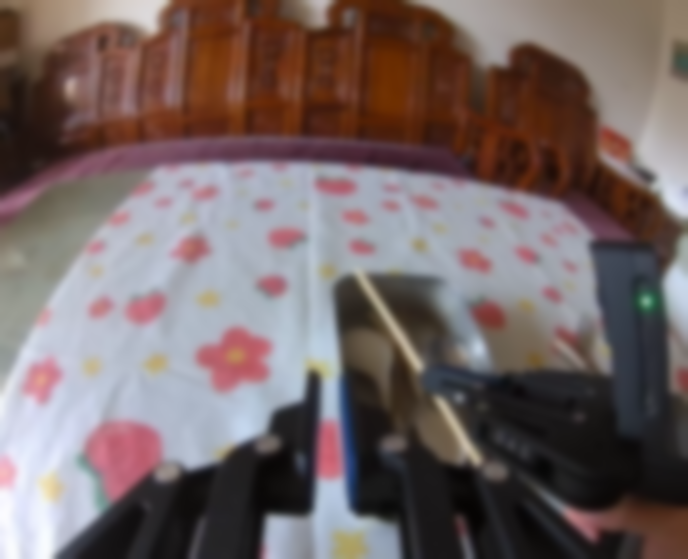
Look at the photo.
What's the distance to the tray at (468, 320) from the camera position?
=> 27.6 centimeters
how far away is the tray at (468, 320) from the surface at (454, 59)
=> 131.2 centimeters
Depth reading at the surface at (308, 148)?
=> 107.1 centimeters
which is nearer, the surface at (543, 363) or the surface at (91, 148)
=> the surface at (543, 363)
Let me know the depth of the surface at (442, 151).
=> 123.2 centimeters
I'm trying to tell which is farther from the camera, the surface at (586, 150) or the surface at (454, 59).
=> the surface at (586, 150)
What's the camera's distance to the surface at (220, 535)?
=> 4.1 centimeters
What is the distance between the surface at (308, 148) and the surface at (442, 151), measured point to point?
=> 56.1 centimeters
